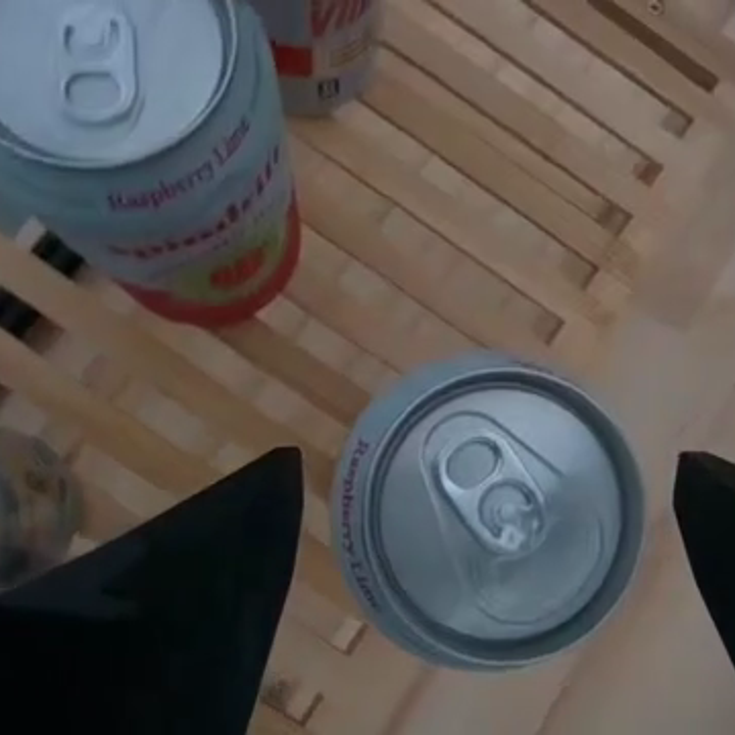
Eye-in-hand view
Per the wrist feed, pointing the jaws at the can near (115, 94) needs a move up.
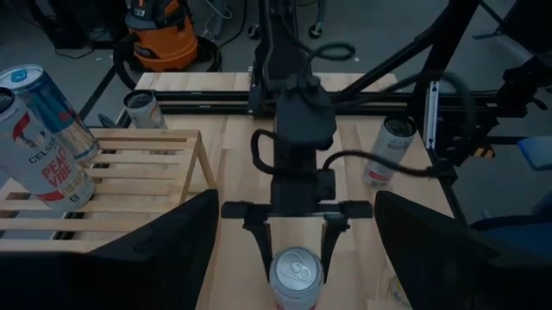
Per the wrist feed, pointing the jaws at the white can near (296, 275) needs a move down.
